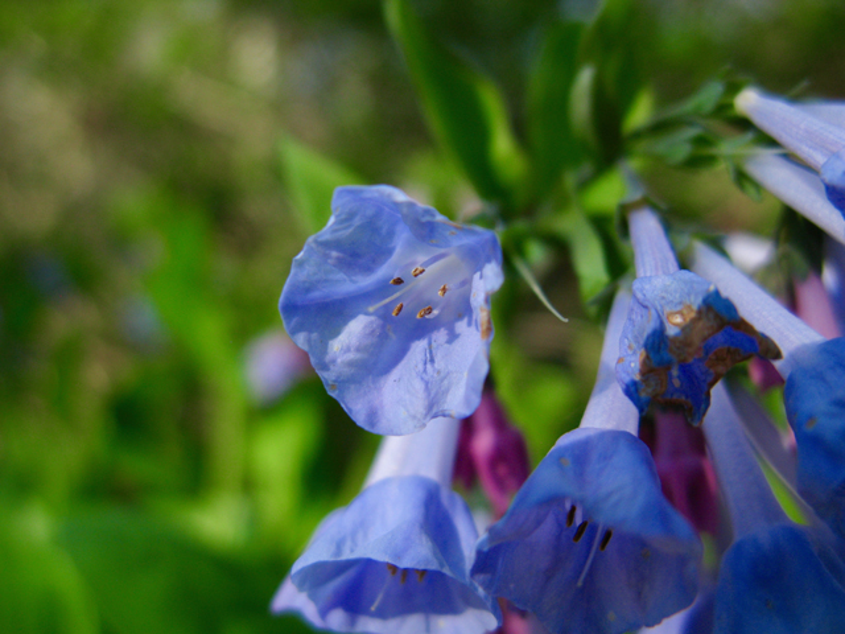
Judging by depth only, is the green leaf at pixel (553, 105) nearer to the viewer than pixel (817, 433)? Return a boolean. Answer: False
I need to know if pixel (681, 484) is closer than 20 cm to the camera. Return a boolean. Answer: True
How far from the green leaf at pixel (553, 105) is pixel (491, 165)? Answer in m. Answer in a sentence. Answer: As the crow flies, pixel (491, 165) to the green leaf at pixel (553, 105) is 0.012 m.
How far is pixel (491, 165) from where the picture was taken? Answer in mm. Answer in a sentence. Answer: The distance from the camera to pixel (491, 165) is 117 mm.
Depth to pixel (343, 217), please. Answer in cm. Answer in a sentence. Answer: Pixel (343, 217) has a depth from the camera of 6.5 cm.
